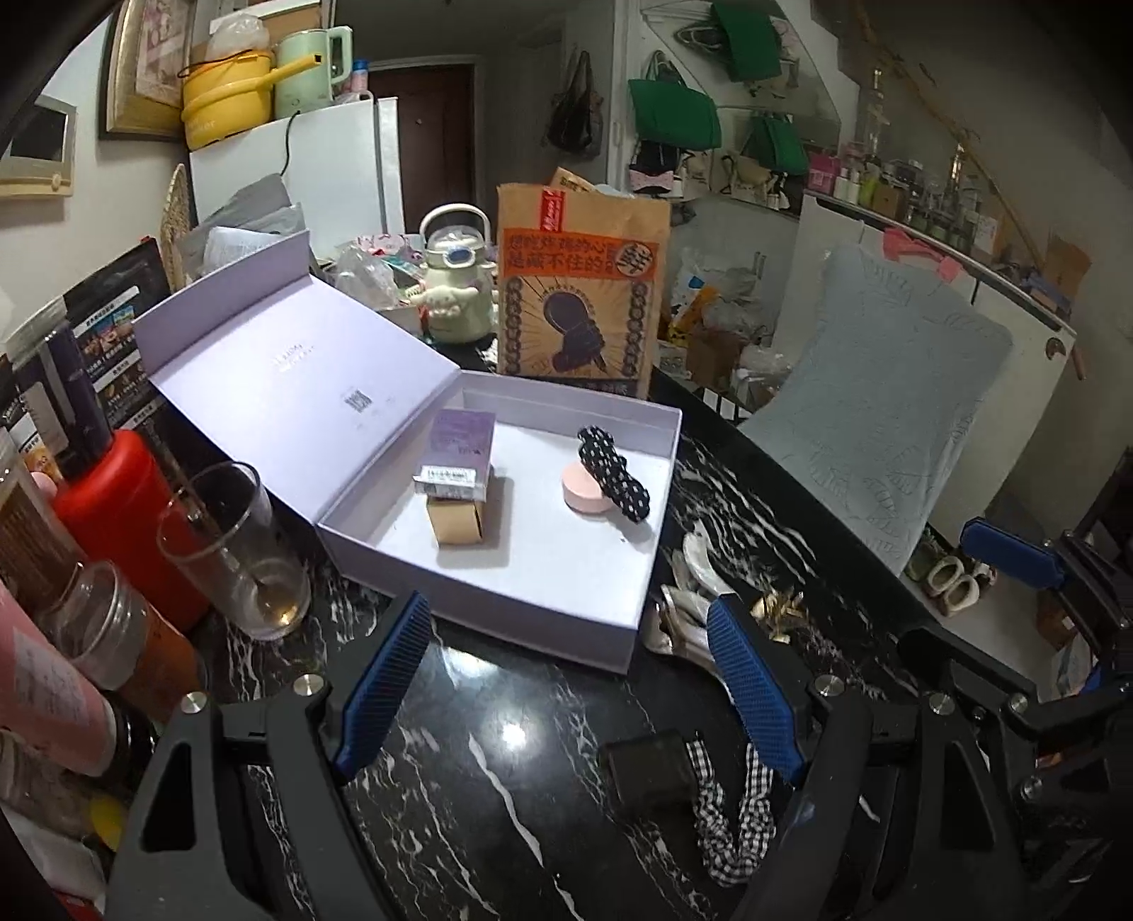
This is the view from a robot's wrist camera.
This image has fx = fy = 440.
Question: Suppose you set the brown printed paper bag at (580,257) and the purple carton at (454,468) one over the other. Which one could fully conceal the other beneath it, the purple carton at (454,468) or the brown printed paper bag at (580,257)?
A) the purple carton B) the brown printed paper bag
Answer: B

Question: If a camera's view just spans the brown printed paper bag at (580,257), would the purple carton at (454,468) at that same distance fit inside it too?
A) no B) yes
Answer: B

